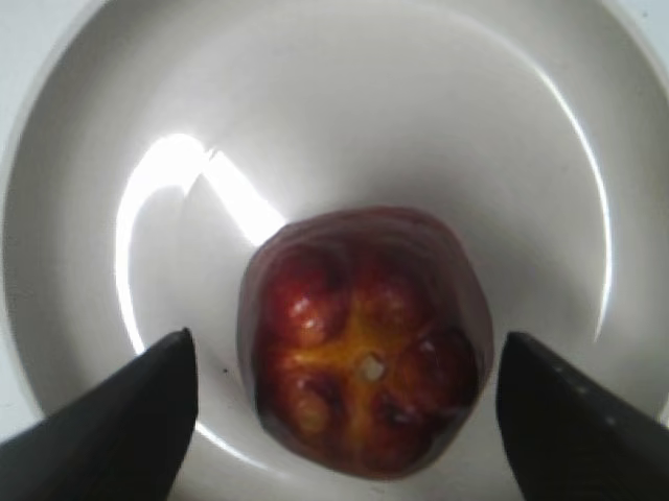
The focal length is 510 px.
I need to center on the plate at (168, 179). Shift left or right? left
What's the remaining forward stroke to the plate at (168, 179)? 2.6 inches
